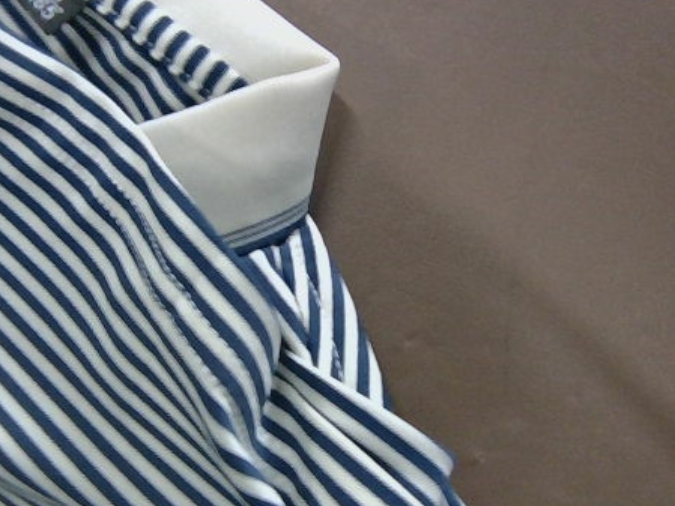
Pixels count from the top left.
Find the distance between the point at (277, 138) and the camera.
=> 17.5 centimetres
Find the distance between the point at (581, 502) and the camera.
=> 18.4 centimetres
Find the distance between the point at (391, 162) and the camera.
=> 19.1 centimetres
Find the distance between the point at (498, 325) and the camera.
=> 18.7 centimetres
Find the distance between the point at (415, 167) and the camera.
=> 19.0 centimetres
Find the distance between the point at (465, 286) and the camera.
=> 18.8 centimetres
